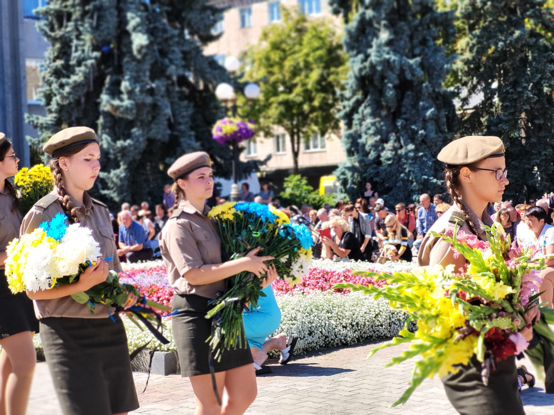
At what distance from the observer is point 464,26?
2397 cm

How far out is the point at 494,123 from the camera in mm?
20891

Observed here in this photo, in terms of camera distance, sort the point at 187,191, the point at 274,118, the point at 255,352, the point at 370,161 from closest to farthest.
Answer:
1. the point at 187,191
2. the point at 255,352
3. the point at 370,161
4. the point at 274,118

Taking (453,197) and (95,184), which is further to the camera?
(95,184)

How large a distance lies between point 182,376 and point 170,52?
21707 millimetres

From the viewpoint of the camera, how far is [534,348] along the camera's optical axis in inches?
126

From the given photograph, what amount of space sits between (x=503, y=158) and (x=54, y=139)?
2530mm

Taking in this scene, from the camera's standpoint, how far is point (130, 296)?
11.8 ft

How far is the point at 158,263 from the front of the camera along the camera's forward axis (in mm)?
14375

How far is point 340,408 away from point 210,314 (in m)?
2.45

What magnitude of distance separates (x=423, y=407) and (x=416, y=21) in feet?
64.4

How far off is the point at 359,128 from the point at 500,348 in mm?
21797

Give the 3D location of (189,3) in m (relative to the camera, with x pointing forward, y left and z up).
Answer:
(25.64, 3.28, 7.69)

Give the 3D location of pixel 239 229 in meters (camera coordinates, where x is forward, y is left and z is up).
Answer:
(4.18, 0.23, -0.13)

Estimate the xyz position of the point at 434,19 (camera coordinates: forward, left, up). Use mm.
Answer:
(23312, -5402, 6441)

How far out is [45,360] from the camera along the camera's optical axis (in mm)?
3721

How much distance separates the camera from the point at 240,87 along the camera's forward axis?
84.6 ft

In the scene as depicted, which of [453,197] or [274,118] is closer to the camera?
[453,197]

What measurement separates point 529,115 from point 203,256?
1839 centimetres

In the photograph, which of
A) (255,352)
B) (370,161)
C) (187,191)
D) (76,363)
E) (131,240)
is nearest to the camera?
(76,363)

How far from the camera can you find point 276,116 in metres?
41.0

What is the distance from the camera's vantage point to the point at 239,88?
25922 mm

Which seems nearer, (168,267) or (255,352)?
(168,267)
